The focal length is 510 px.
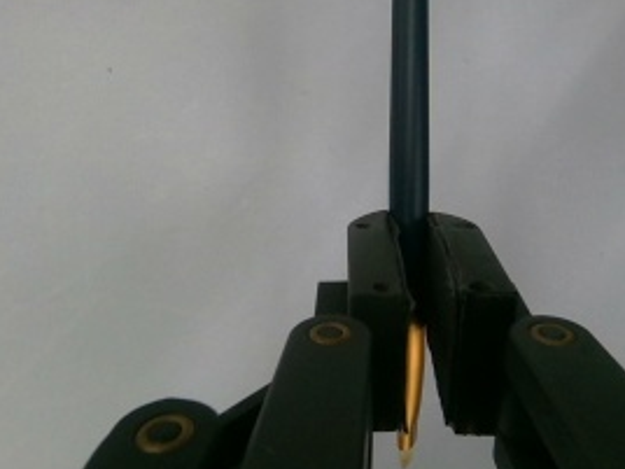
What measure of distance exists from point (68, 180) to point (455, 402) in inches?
4.69

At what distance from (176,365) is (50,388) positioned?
36 millimetres

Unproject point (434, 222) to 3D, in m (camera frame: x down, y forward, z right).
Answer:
(-0.002, 0.089, 0.022)

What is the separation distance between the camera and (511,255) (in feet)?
0.489

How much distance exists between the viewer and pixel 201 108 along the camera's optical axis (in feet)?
0.472

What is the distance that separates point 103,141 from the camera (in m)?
0.145

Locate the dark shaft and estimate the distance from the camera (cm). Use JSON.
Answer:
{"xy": [406, 101], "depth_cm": 8.4}

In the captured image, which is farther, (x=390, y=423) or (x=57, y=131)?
(x=57, y=131)

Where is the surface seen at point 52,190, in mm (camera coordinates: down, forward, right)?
(-12, 146, -71)

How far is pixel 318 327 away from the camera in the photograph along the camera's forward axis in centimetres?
7.4

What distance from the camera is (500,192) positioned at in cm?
14.7

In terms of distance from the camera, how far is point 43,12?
0.141 metres

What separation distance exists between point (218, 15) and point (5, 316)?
4.04 inches

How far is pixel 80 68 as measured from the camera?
0.468 feet

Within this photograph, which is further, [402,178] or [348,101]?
[348,101]

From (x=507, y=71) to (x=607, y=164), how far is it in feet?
0.138

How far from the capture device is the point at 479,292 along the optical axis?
0.074 metres

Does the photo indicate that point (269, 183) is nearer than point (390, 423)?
No
